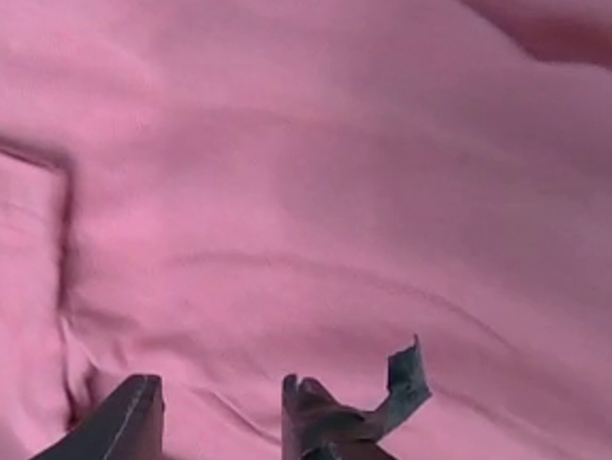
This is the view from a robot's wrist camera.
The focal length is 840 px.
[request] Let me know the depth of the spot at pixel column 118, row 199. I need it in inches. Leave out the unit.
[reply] 8.3
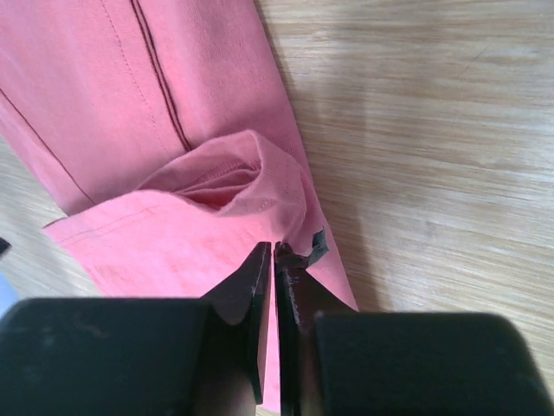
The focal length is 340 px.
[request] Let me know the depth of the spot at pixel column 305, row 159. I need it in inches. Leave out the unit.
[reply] 5.9
